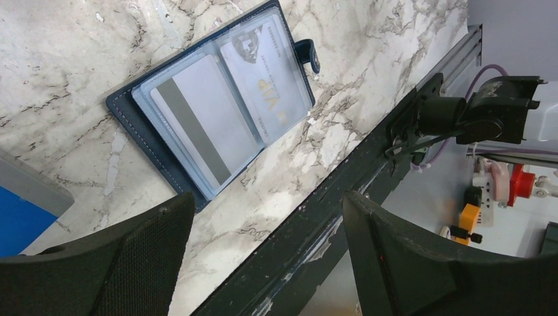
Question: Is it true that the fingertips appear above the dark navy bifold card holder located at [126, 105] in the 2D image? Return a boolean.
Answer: False.

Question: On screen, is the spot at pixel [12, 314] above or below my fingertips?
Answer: Below.

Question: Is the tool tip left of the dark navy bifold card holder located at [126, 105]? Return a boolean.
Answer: False

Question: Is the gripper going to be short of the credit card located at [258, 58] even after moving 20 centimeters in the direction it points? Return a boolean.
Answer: False

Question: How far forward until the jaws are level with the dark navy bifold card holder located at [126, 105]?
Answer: ~5.6 centimeters.

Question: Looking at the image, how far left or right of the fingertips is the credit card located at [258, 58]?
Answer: 1.0 centimeters left.

